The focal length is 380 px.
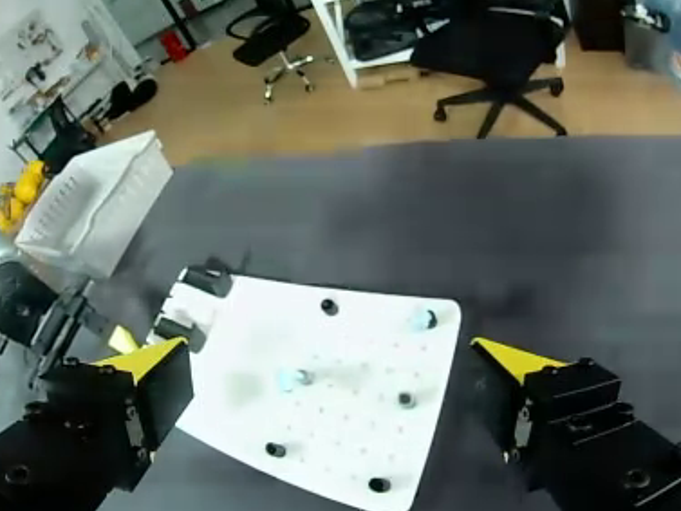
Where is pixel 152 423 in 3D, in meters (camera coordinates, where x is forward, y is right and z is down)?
(0.077, -0.044, 0.041)

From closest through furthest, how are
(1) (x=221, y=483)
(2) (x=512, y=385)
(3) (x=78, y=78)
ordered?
(2) (x=512, y=385) < (1) (x=221, y=483) < (3) (x=78, y=78)

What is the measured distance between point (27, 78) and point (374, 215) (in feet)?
14.935

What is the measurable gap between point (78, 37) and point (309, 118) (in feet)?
11.952

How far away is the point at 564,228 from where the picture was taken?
0.270 meters

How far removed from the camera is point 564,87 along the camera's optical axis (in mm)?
1382

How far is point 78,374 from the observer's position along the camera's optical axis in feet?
0.217

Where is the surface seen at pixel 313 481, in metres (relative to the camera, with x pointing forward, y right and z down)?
(0.230, -0.018, 0.156)

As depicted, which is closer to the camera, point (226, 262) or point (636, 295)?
point (636, 295)

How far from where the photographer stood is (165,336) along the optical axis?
33.0 cm

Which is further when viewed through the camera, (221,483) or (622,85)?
(622,85)

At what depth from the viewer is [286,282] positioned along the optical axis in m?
0.351

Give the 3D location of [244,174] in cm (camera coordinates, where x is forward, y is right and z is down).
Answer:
(48.9, -12.7, -10.6)

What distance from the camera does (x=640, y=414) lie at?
172 millimetres

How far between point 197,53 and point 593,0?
415.4 centimetres

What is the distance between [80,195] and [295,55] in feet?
7.806

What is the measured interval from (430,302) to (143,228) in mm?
435

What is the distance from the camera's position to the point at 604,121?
119.7cm

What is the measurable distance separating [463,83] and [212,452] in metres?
1.834

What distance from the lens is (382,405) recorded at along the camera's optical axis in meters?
0.246

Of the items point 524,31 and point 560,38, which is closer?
point 560,38

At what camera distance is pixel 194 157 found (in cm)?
219.3

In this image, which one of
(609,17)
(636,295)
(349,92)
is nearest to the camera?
(636,295)
